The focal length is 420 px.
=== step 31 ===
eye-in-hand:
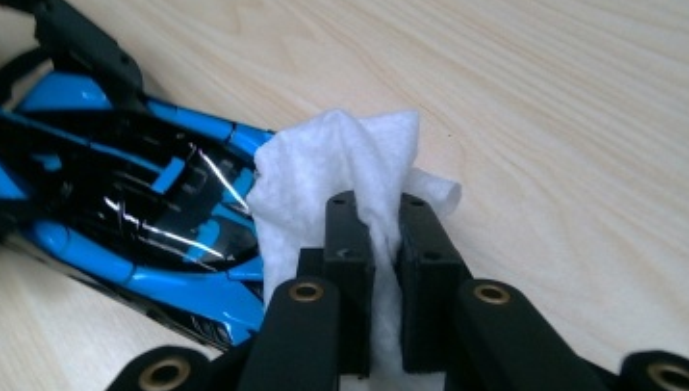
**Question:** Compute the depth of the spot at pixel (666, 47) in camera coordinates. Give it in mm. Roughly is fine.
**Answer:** 184 mm

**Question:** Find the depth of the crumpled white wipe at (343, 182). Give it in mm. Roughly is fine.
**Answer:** 91 mm

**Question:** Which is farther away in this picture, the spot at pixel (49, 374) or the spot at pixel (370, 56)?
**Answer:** The spot at pixel (370, 56)

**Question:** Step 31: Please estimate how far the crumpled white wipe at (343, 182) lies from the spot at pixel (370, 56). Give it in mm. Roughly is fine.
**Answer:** 113 mm

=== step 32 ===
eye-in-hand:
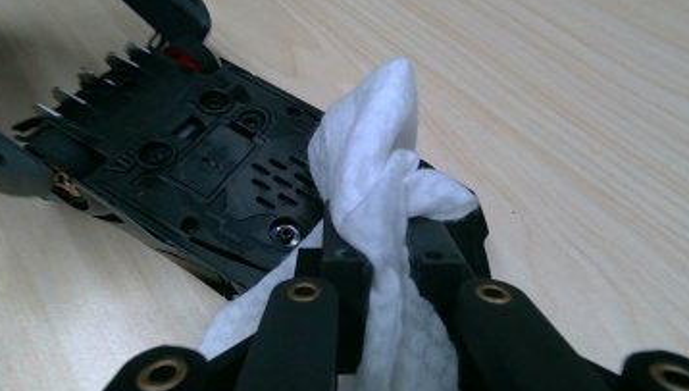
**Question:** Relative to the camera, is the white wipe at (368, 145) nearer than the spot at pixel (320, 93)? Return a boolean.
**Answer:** True

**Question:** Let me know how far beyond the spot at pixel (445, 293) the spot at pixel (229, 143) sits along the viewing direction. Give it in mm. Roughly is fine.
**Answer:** 46 mm

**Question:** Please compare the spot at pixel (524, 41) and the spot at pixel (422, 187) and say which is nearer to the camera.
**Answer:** The spot at pixel (422, 187)

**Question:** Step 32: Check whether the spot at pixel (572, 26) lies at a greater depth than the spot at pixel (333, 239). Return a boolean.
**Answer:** True

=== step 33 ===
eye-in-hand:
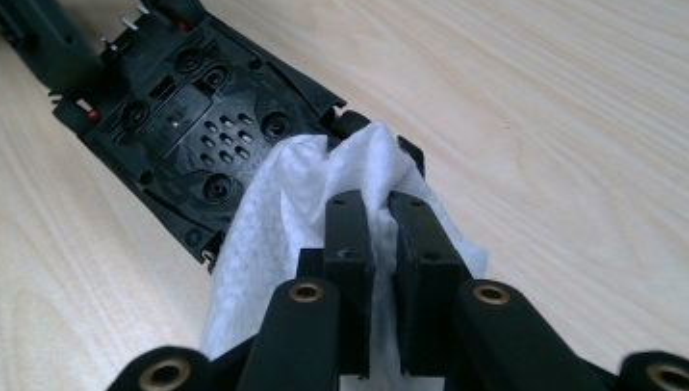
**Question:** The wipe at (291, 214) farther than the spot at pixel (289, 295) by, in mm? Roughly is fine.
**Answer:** 31 mm

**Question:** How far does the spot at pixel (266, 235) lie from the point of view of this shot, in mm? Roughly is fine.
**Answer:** 95 mm

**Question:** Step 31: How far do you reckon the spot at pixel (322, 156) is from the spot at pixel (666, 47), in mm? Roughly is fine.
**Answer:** 183 mm

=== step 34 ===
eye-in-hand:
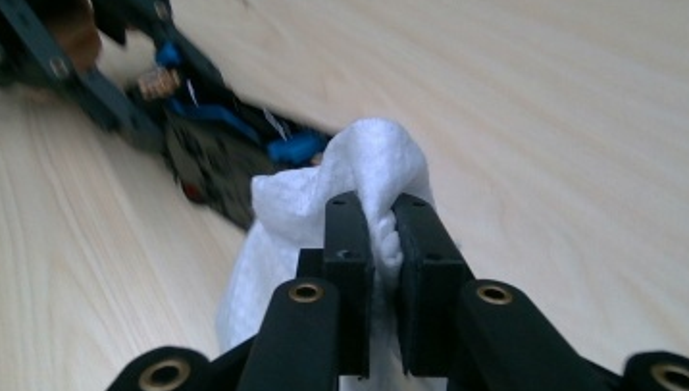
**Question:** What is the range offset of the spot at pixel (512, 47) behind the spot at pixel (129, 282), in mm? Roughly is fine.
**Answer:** 95 mm

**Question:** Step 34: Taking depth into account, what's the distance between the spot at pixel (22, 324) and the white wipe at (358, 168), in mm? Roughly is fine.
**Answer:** 165 mm

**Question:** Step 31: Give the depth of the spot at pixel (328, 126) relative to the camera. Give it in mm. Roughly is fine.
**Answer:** 88 mm

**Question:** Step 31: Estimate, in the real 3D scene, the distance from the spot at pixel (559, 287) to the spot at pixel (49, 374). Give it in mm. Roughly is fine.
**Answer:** 153 mm

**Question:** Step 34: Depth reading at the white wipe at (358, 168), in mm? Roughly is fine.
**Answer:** 104 mm

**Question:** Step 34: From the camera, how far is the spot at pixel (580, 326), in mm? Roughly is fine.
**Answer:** 155 mm

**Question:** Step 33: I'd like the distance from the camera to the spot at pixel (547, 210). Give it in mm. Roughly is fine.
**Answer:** 154 mm

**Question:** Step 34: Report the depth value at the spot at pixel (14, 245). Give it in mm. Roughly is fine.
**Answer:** 197 mm

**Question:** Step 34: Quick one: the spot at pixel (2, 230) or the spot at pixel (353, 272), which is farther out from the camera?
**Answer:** The spot at pixel (2, 230)

